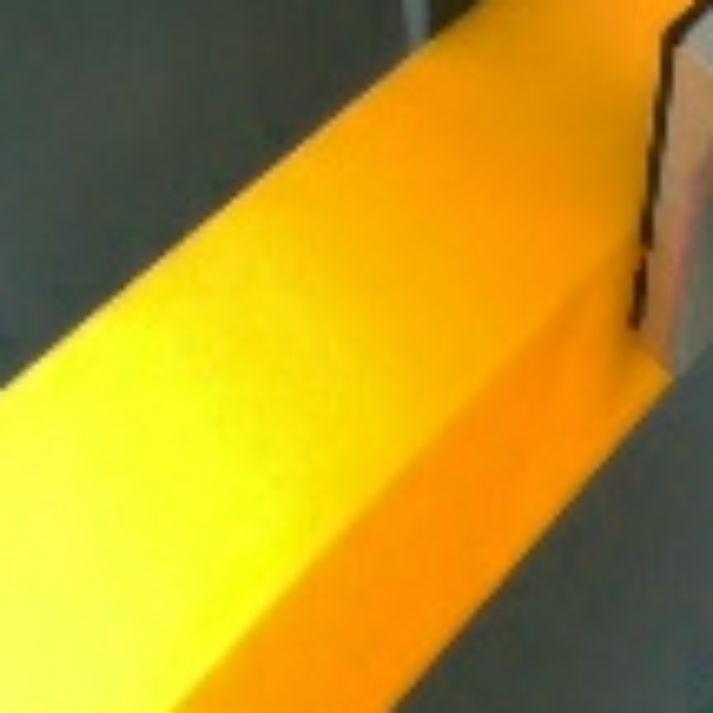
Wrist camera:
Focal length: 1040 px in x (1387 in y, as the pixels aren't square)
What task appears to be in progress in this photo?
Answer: The task is not clear from this close view, which mainly shows a yellow and orange bar-like object.
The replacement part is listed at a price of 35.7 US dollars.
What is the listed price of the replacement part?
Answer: The listed price of the replacement part is 35.7 US dollars.
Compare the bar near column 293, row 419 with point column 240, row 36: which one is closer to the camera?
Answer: the bar near column 293, row 419
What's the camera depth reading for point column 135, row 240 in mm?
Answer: approximately 291 millimeters
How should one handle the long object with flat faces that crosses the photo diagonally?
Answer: It should be gripped squarely across two opposite flat faces so that it does not twist or slip.
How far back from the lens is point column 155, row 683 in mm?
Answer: approximately 109 millimeters
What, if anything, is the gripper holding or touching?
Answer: It cannot be determined with certainty from this photo whether the gripper is holding or touching anything.
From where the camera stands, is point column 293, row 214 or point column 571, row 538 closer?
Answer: point column 293, row 214
